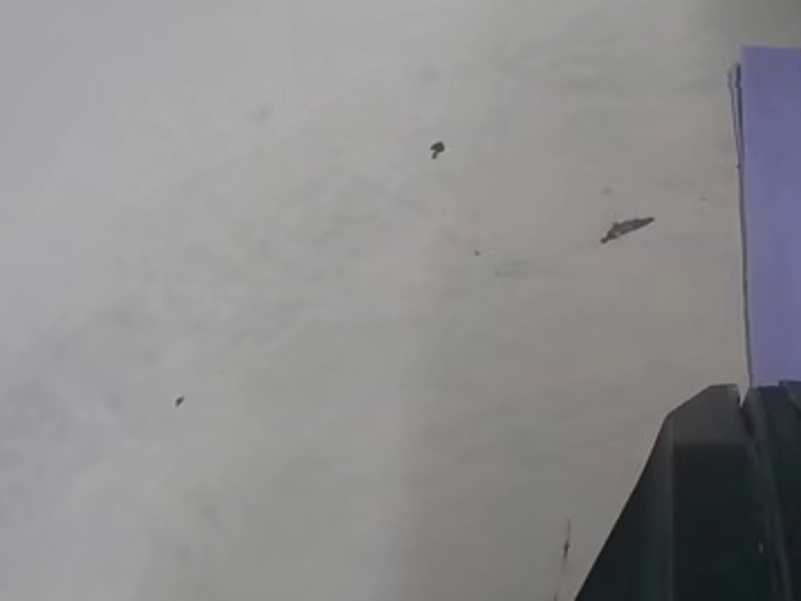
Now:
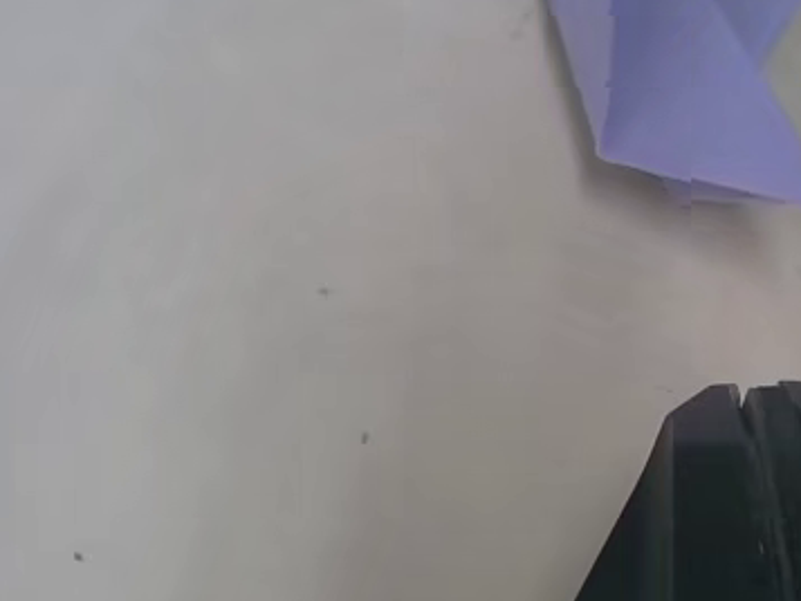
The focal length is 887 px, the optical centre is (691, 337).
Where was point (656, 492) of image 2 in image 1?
on the gripper
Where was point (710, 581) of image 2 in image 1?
on the gripper
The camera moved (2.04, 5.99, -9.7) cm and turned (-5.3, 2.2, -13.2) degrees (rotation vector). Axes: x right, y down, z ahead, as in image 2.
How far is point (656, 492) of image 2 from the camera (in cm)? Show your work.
Match in image 1: it moves with the camera, so can't triangulate
Depth ~ 7.0 cm
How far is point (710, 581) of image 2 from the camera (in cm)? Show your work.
Match in image 1: it moves with the camera, so can't triangulate
Depth ~ 6.1 cm
